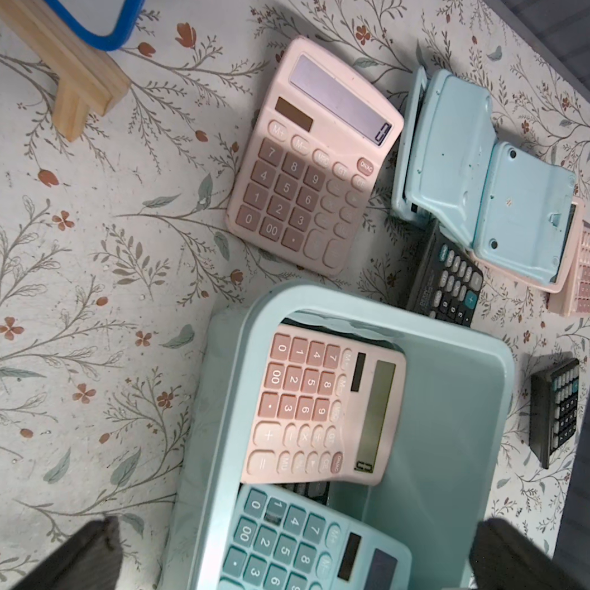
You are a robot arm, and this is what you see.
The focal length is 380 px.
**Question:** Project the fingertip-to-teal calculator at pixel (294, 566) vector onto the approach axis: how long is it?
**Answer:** 0.118 meters in the pointing direction.

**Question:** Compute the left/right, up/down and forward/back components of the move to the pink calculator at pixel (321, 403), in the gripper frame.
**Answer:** Move the gripper 0.026 meters to the right, 0.105 meters down and 0.186 meters forward.

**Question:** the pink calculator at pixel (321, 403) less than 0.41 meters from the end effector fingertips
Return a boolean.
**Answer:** True

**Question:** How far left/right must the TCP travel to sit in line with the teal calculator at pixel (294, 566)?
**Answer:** Around 0.003 meters to the right.

